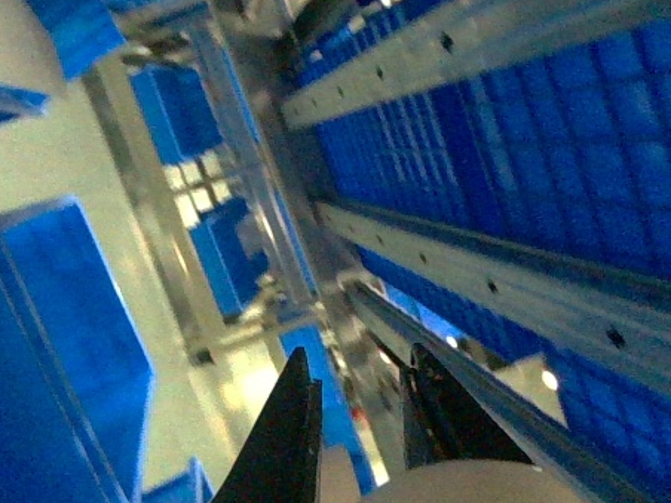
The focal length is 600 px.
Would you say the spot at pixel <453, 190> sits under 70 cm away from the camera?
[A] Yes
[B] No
[A]
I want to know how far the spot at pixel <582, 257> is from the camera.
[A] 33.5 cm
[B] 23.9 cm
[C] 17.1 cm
[A]
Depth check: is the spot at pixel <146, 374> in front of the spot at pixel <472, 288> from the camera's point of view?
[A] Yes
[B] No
[B]
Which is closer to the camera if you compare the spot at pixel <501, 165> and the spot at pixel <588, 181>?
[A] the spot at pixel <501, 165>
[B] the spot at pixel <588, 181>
[B]
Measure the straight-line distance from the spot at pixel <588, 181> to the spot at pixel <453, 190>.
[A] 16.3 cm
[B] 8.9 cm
[A]
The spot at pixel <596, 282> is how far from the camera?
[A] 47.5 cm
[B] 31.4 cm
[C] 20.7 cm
[B]
